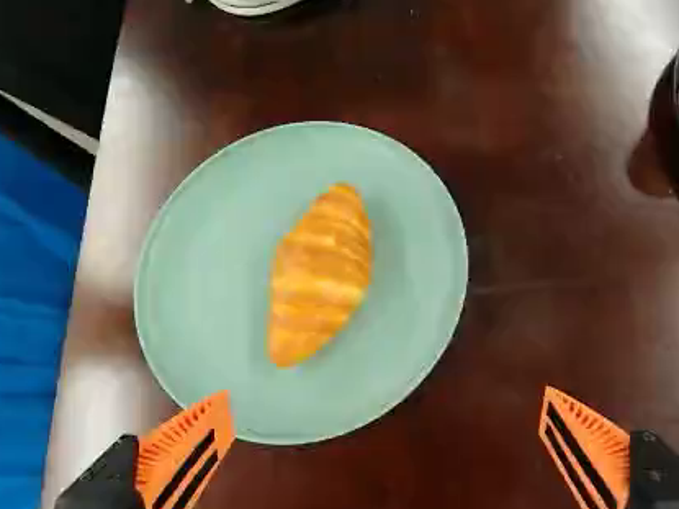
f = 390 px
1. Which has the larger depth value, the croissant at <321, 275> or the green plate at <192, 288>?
The green plate is further.
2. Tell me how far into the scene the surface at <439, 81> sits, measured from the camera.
About 36.6 centimetres.
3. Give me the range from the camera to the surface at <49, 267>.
It's about 89.2 centimetres away.
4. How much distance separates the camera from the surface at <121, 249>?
36.6 centimetres from the camera.
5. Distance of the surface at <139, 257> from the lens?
About 33.6 centimetres.
